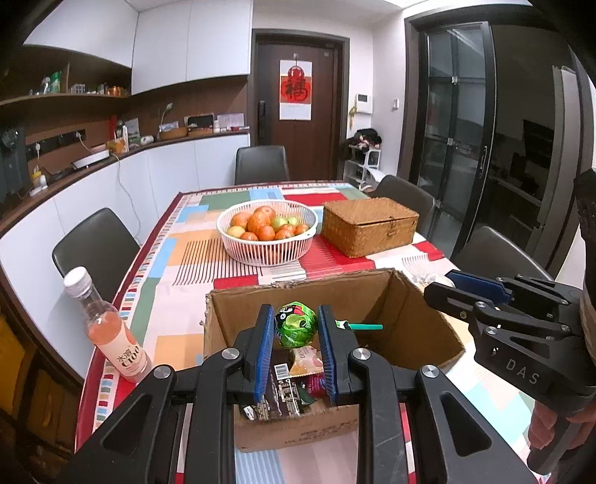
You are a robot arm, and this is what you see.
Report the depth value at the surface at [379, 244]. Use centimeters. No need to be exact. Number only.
57
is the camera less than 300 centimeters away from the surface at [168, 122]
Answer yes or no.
yes
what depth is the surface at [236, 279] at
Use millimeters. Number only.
478
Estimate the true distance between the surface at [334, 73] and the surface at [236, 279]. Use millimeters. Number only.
2430
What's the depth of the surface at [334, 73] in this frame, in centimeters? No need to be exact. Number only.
183
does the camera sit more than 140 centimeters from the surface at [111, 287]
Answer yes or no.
no
